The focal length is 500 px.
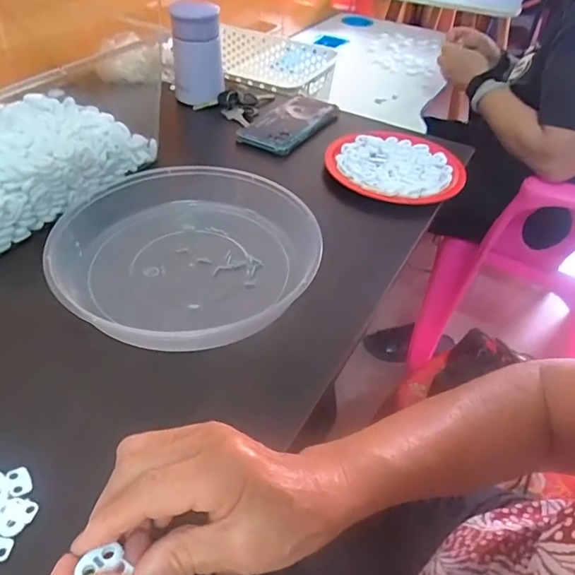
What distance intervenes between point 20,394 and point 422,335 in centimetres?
95.3

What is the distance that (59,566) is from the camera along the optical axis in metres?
0.223

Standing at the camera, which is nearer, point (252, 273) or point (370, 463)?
point (370, 463)

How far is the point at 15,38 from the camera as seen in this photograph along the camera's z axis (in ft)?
2.271

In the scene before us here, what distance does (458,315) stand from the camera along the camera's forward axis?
1431mm

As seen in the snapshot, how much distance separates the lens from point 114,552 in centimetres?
23.2

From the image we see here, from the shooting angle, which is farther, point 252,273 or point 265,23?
point 265,23

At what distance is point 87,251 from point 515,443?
1.195 feet

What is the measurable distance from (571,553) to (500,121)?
2.672ft

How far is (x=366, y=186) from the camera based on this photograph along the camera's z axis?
57.1cm

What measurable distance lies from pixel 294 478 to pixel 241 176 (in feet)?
1.151

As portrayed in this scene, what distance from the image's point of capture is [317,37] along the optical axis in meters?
1.423

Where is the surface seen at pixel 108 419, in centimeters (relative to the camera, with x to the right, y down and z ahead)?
(-16.2, 11.9, 45.0)

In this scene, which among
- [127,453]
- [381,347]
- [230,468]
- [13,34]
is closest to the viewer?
[230,468]

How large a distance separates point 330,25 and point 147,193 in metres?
1.136

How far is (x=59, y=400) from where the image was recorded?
17.36 inches

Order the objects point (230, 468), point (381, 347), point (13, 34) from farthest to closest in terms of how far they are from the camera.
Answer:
point (381, 347) → point (13, 34) → point (230, 468)

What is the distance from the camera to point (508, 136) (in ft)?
2.752

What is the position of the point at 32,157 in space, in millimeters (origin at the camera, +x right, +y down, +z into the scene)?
(-246, -125, 478)

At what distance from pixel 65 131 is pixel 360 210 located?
0.335m

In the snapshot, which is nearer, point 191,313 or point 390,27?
point 191,313

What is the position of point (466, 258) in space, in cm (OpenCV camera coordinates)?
(38.5, -6.2, 106.8)

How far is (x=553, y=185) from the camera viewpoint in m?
0.874
